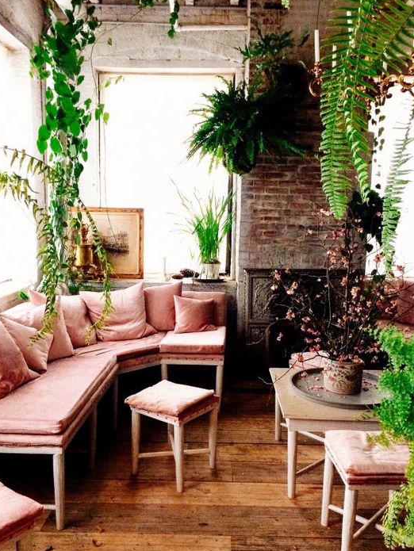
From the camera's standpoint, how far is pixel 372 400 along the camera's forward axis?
2.71m

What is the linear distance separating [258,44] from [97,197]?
211 cm

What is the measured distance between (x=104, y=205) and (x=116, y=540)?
3427mm

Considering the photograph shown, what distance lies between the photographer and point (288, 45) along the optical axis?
171 inches

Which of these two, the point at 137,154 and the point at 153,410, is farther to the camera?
the point at 137,154

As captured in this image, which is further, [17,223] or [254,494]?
[17,223]

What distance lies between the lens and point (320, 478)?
3.03m

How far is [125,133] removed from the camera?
5.12 metres

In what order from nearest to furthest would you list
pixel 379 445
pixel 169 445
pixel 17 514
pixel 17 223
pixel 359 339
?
pixel 17 514 → pixel 379 445 → pixel 359 339 → pixel 169 445 → pixel 17 223

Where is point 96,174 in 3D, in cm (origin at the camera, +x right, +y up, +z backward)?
(-112, 102, -506)

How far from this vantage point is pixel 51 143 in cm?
354

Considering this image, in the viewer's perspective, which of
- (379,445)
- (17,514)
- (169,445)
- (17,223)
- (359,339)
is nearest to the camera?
(17,514)

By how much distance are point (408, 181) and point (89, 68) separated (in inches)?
196

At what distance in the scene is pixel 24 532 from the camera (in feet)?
6.11

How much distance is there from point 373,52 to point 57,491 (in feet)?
8.44

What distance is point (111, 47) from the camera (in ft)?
15.8

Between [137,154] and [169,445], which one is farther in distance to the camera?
[137,154]

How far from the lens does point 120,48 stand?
4826 millimetres

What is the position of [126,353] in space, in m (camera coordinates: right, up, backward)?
(-0.63, -0.60, -3.86)

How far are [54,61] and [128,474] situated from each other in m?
3.35

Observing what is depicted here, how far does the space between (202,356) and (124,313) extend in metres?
0.83

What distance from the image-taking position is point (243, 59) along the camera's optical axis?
4664mm

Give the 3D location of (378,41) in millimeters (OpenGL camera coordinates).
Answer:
(138, 188, -401)
